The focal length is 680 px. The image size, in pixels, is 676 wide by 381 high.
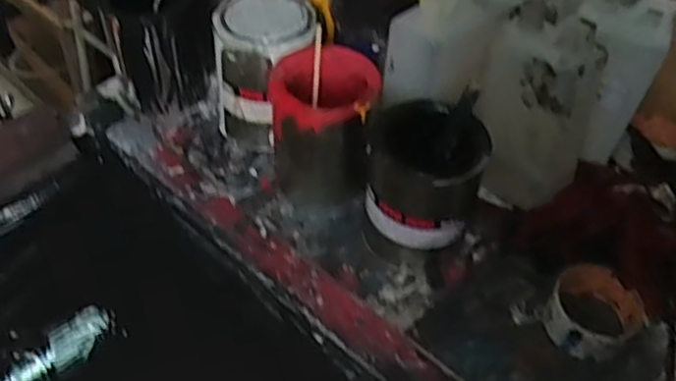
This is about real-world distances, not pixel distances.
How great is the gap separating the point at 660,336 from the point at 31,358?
1.893 feet

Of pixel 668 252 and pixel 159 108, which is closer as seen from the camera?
pixel 668 252

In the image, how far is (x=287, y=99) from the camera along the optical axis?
0.638 meters

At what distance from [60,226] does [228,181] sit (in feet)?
0.584

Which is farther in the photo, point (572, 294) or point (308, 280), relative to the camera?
point (572, 294)

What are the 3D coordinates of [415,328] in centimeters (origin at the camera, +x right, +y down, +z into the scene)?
(7.2, 12.9, 63.1)

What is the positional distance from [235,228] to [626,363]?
0.379 meters

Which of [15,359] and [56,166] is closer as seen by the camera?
[15,359]

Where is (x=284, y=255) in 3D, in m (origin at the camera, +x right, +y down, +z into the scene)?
(-0.048, 0.059, 0.611)

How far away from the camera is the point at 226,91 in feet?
2.397

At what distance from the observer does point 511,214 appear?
0.716 m

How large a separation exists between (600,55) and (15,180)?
0.576 metres

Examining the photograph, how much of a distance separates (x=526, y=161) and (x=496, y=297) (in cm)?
14.1

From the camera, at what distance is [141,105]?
0.785 meters

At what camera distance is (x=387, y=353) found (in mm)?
542

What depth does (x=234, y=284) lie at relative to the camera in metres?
0.621

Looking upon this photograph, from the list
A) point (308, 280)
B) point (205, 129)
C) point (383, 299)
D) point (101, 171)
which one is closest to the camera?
point (308, 280)

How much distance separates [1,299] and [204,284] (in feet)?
0.642

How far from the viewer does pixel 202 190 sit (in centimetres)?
66.9

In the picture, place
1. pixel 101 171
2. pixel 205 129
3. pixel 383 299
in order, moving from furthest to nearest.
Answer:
pixel 205 129, pixel 101 171, pixel 383 299

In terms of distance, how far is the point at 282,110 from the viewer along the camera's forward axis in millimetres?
649

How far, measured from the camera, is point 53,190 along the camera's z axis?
0.698m

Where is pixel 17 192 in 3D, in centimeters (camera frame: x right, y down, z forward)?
(-32.4, 0.2, 68.2)
